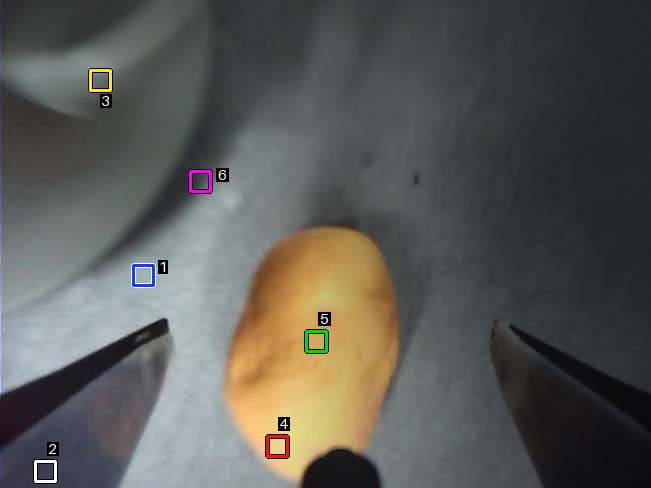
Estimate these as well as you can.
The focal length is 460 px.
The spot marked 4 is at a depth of 13.6 cm.
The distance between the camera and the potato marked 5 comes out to 14.3 cm.
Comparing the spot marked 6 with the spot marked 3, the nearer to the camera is the spot marked 3.
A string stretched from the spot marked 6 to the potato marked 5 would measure 11.5 cm.
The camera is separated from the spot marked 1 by 21.7 cm.
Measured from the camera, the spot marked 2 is 8.0 cm away.
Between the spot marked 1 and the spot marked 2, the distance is 14.5 cm.
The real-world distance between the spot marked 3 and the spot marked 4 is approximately 11.3 cm.
